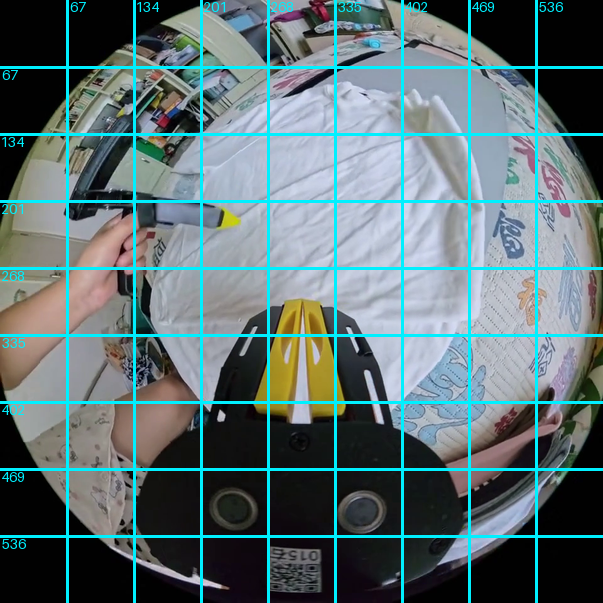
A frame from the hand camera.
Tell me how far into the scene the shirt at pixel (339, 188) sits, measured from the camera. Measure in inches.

8.4

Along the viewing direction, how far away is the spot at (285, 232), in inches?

9.5

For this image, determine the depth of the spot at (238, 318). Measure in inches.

10.8

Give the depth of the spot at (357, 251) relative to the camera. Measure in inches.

8.3

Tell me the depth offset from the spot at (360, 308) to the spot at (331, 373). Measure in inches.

-5.5

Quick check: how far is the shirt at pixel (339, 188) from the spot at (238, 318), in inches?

9.8

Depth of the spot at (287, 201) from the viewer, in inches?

9.5

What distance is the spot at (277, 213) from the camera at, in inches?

9.8

